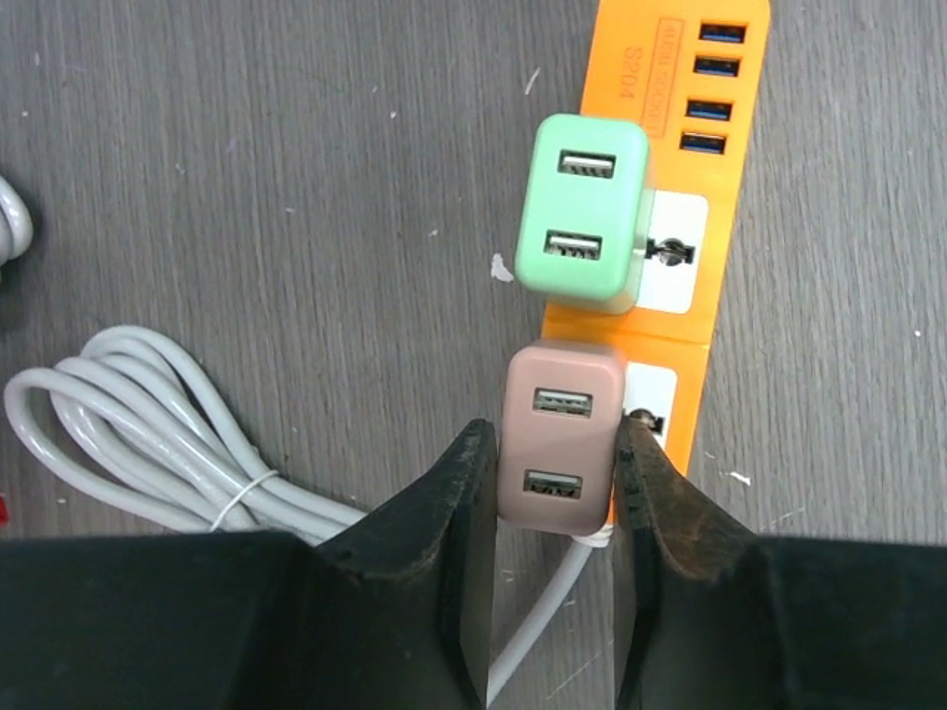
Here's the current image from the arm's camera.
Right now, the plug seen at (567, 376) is 21 mm from the gripper tips.
